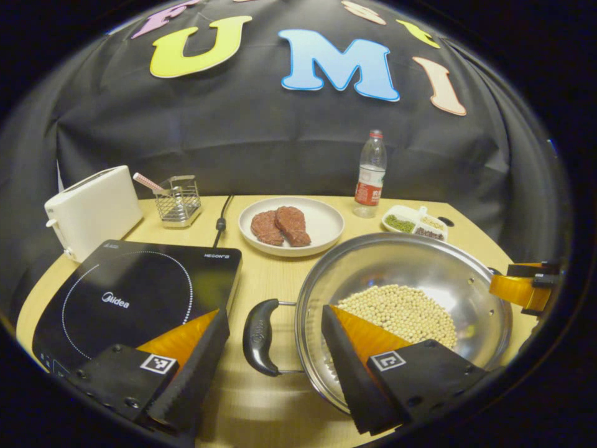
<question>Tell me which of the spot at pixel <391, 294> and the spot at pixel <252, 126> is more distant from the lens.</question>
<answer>the spot at pixel <252, 126></answer>
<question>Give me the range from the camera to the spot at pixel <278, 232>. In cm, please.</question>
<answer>approx. 38.0 cm</answer>
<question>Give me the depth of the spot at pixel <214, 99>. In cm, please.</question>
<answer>approx. 41.3 cm</answer>
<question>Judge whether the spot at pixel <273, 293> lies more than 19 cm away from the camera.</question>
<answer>yes</answer>
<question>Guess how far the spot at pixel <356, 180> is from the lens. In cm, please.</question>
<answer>approx. 58.7 cm</answer>
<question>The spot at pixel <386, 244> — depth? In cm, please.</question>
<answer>approx. 26.5 cm</answer>
